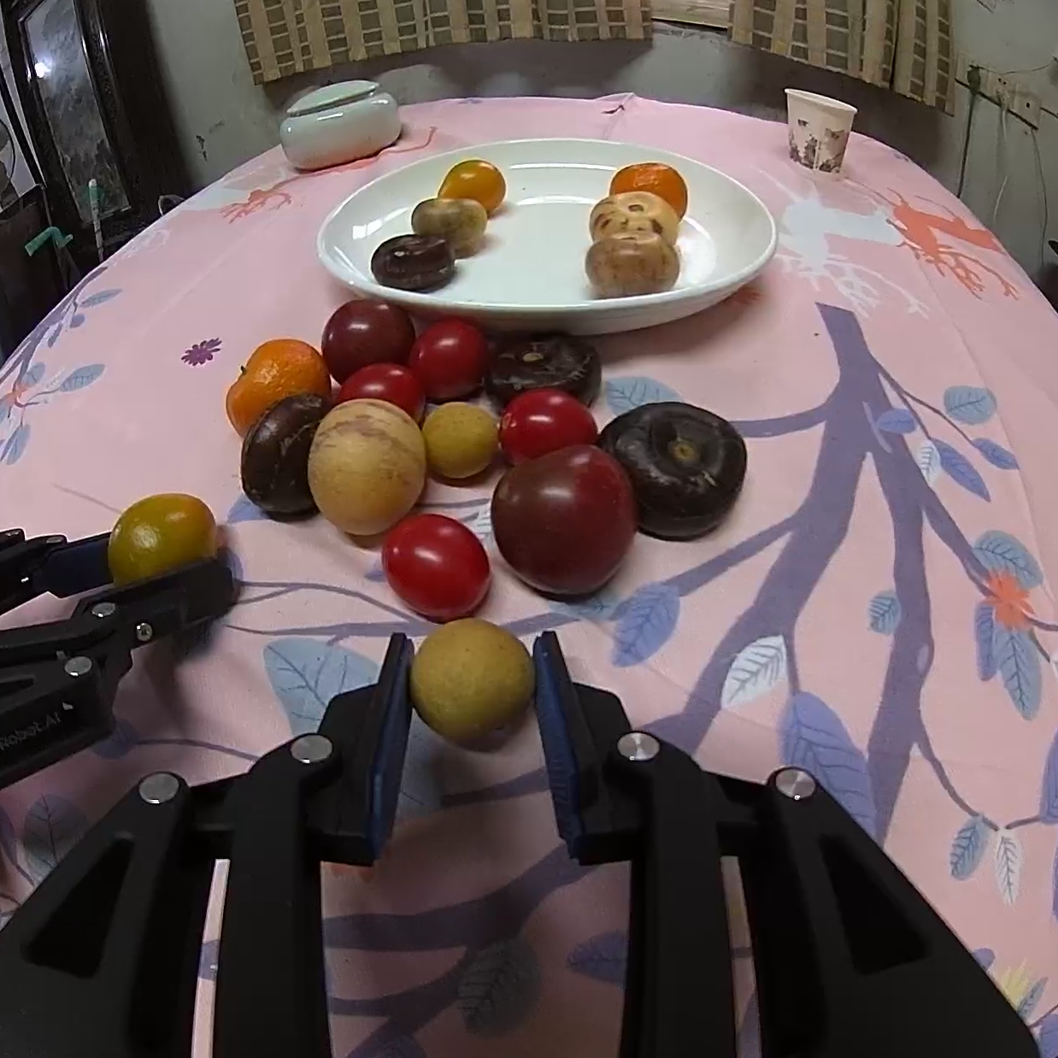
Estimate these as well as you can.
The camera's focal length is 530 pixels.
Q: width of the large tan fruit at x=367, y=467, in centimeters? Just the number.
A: 3.6
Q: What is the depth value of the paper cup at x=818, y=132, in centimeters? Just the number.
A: 30.0
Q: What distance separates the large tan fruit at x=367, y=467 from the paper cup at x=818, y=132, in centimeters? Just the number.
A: 49.9
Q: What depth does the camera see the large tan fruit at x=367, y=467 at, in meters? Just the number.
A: 0.147
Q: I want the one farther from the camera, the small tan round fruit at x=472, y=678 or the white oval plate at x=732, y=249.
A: white oval plate
